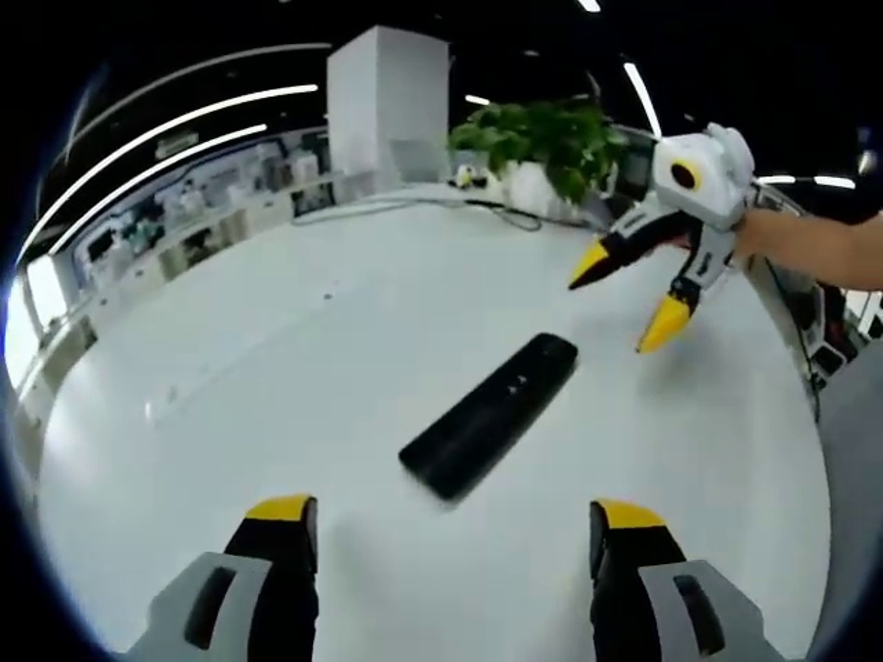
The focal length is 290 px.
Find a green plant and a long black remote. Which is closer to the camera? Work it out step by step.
Green plant: at (566, 137), depth: about 42.0 cm
Long black remote: at (458, 448), depth: about 15.0 cm
Compare the depths: 15.0 < 42.0
Closer: long black remote
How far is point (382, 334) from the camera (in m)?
0.246
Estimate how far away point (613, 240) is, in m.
0.211
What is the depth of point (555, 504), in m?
0.133
